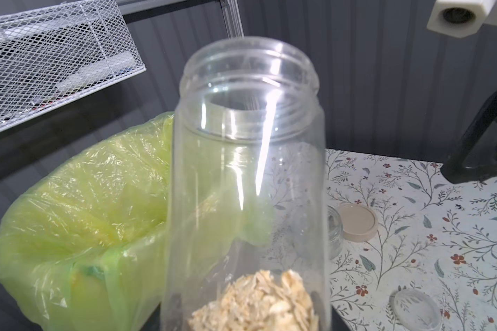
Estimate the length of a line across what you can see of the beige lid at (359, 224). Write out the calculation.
Actual size ≈ 7.9 cm
Edge pixels: (356, 204), (363, 241)
Apparent size = √((363 - 356)² + (241 - 204)²) = 38 px
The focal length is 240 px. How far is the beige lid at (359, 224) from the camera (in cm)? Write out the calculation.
Depth = focal length · actual size / apparent size = 240 · 7.9 / 38 = 49.9 cm
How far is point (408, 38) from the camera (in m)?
0.499
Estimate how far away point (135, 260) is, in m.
0.166
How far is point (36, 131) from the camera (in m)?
0.419
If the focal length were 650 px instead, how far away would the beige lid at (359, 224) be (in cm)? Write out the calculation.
Depth = focal length · actual size / apparent size = 650 · 7.9 / 38 = 135.1 cm
